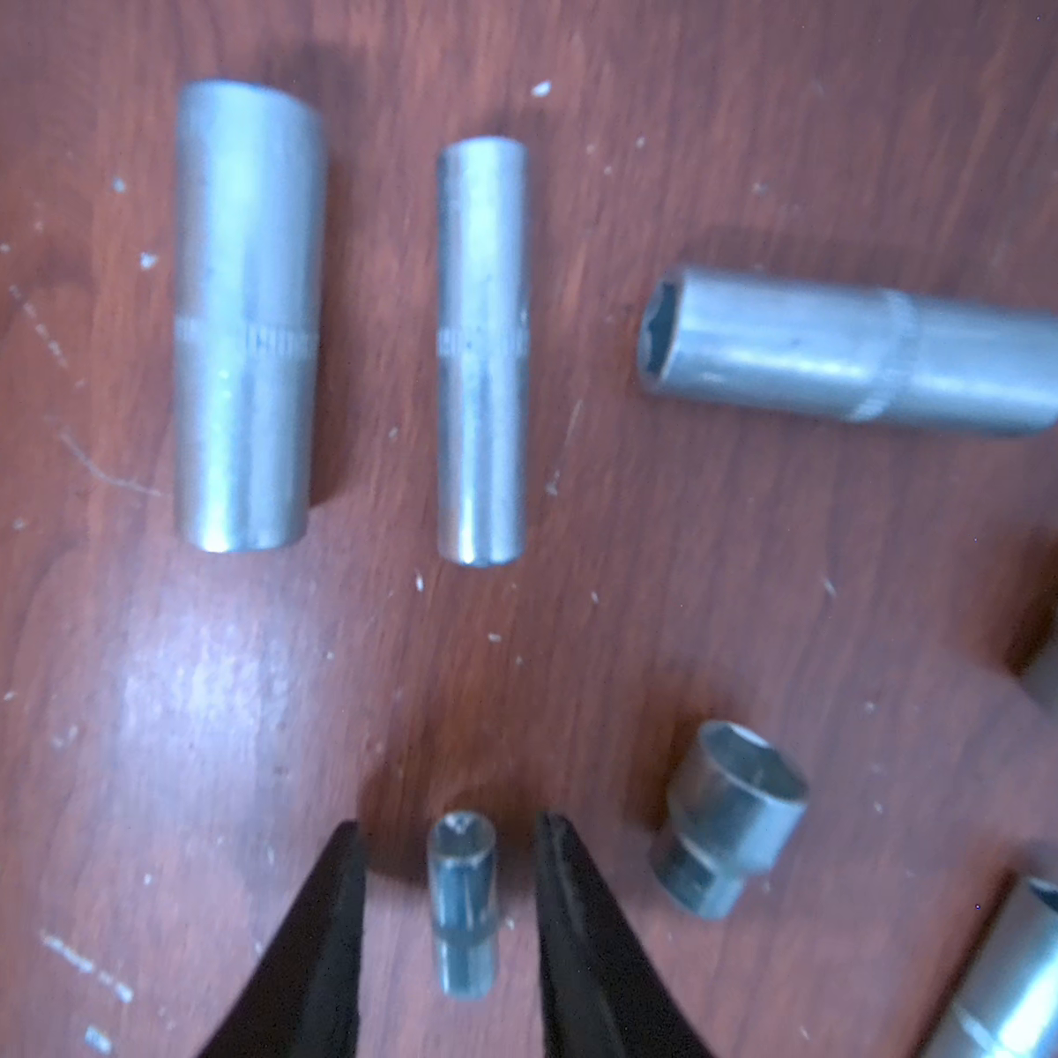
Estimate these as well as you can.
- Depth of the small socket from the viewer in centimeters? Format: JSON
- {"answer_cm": 9.2}
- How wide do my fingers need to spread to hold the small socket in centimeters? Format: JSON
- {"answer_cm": 1.0}
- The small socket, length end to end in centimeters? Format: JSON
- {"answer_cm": 3.0}
